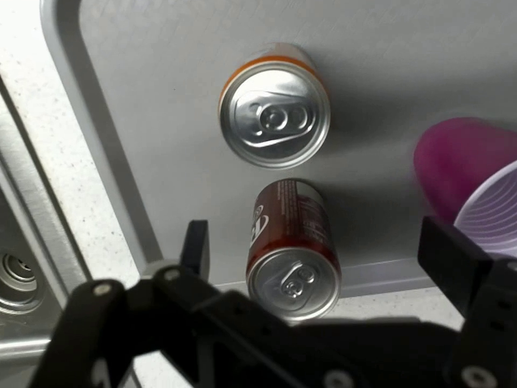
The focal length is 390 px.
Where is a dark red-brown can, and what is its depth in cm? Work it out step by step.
Pixel: (290, 232)
Opposite edges: (249, 250), (335, 250)
Size in the image = 335 - 249 = 86 px
Actual size ≈ 5.1 cm
Distance from the camera = focal length · actual size / size in the image = 390 · 5.1 / 86 = 23.1 cm
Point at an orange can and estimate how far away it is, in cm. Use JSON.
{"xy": [274, 113], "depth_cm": 18.9}
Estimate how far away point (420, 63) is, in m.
0.269
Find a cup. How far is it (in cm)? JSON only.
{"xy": [474, 167], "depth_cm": 19.8}
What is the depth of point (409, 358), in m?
0.083
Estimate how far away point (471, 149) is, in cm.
21.7
